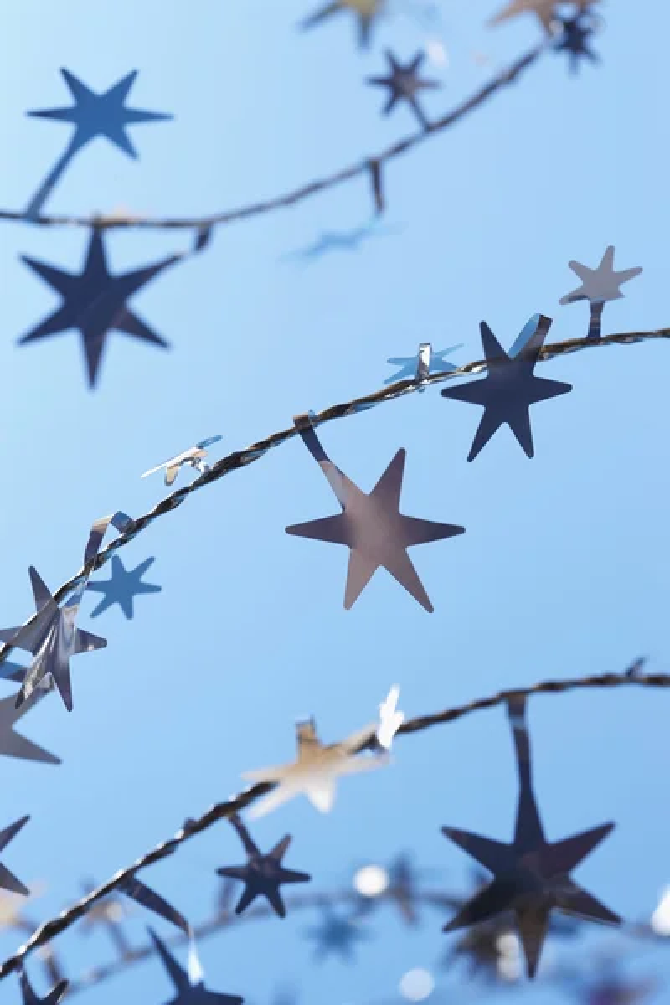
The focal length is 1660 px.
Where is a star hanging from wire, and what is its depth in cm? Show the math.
Location: (530, 863)
Edge pixels: (516, 699), (533, 974)
Span in the image = √((533 - 516)² + (974 - 699)²) = 276 px
True span ≈ 3.9 cm
Depth = focal length × true span / span in the image = 1660 × 3.9 / 276 = 23.5 cm
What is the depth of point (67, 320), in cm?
29.4
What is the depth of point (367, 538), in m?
0.26
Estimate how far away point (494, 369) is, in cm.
25.7
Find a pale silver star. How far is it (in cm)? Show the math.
Location: (314, 769)
Edge pixels: (250, 809), (374, 734)
Span in the image = √((374 - 250)² + (809 - 734)²) = 145 px
True span ≈ 2.2 cm
Depth = focal length × true span / span in the image = 1660 × 2.2 / 145 = 25.2 cm
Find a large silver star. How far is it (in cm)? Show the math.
Location: (376, 530)
Edge pixels: (319, 463), (432, 608)
Span in the image = √((432 - 319)² + (608 - 463)²) = 184 px
True span ≈ 2.9 cm
Depth = focal length × true span / span in the image = 1660 × 2.9 / 184 = 26.2 cm
